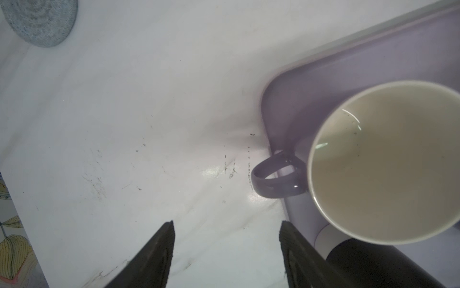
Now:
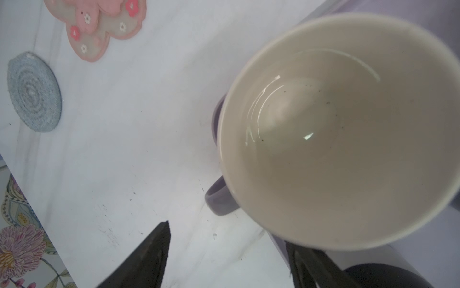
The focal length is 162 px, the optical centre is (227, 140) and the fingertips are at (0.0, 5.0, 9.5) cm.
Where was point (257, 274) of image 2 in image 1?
[255, 243]
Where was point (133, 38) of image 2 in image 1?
out of view
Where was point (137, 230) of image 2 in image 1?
[135, 185]
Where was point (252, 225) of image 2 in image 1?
[265, 199]
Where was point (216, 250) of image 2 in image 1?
[220, 217]
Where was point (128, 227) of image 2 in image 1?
[124, 180]
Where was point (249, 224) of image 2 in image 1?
[262, 197]
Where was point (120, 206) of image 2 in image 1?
[120, 155]
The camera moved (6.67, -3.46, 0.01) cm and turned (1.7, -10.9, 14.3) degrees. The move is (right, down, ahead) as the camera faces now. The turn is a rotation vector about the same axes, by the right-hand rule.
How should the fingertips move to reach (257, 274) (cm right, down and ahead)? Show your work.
In image 1: (255, 243)
Lens distortion: small
Corrected for the turn = (255, 243) rotated by (-1.7, 10.9, -14.3) degrees = (317, 242)
Disparity in x = 317 - 257 = 60 px
Pixels from centre = 317 - 227 = 90 px
Depth = (focal length × move right - pixels from centre × move ahead) / disparity = (162 × 6.67 - 90 × 0.01) / 60 = (1080.54 - 0.9) / 60 = 1079.64 / 60 = 18.0 cm
Right of the camera ≈ 3.3 cm
Down from the camera ≈ 14.0 cm
Offset = (right, down, depth) - fingertips = (3.3, 14.0, 18.0) - (0.0, 5.0, 9.5) = (3.3, 9.0, 8.5) cm
Between the fingers? no
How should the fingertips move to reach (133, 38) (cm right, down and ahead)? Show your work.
In image 1: out of view, so can't triangulate
Depth by eye ≈ 17.7 cm
Right of the camera ≈ -10.4 cm
Down from the camera ≈ -10.5 cm
Offset = (right, down, depth) - fingertips = (-10.4, -10.5, 17.7) - (0.0, 5.0, 9.5) = (-10.4, -15.5, 8.2) cm
Between the fingers? no
